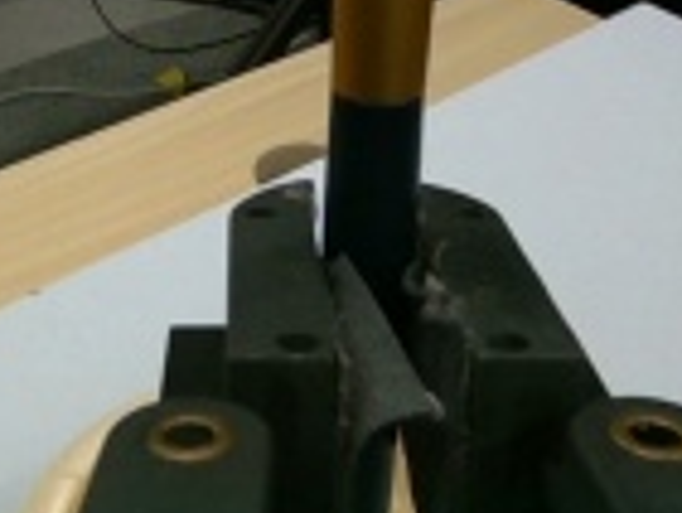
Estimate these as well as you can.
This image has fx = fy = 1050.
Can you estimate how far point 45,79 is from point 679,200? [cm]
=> 140.8 centimetres
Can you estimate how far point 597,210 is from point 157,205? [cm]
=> 18.9 centimetres
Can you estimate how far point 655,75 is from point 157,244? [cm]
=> 27.9 centimetres
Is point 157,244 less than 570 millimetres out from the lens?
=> yes
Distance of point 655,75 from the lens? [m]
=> 0.538 metres
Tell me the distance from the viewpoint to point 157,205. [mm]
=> 458 millimetres
